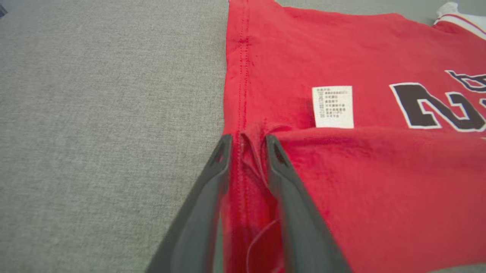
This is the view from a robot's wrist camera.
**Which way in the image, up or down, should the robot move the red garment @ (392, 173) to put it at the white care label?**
up

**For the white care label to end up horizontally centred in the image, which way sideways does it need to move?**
left

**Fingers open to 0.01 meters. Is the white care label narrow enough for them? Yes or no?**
no

